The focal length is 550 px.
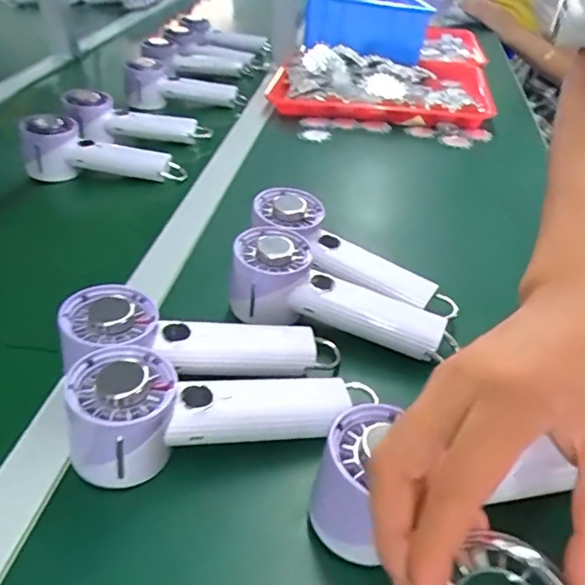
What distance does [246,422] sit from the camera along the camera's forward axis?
35.2cm

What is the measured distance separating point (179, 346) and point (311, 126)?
0.51 metres

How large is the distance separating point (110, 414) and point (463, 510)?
0.673 feet

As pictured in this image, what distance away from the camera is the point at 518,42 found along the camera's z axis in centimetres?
127.5

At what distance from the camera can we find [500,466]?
7.60 inches

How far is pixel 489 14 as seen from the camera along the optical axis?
4.144 ft

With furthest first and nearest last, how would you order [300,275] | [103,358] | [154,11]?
[154,11] → [300,275] → [103,358]

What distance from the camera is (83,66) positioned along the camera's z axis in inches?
44.66

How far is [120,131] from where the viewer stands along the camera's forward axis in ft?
2.45

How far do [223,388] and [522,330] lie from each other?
198 mm

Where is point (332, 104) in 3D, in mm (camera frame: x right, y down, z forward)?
(59, -277, 820)

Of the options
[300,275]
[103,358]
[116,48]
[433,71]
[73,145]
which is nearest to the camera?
[103,358]

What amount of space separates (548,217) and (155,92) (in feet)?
2.31

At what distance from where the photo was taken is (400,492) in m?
0.21

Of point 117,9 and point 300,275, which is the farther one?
point 117,9

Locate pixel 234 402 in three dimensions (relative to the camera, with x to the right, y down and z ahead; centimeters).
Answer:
(-3.8, 7.1, 35.8)

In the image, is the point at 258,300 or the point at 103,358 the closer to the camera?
the point at 103,358

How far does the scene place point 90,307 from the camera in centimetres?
37.6

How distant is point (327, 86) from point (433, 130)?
17.7 cm

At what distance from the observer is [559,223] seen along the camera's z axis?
30.2 centimetres

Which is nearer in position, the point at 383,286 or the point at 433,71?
the point at 383,286

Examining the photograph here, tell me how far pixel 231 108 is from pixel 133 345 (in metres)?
0.63

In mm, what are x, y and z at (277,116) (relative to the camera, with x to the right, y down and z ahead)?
(-23, -263, 830)
